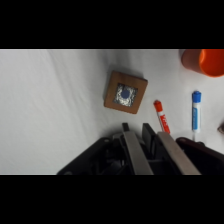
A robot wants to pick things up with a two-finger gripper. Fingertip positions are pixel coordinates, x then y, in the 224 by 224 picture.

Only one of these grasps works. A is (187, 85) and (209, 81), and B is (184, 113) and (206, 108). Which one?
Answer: B

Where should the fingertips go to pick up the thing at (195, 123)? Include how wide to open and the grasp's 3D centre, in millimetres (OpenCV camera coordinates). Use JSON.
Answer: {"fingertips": [[188, 114], [202, 111]], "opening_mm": 39, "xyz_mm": [239, -2, 349]}

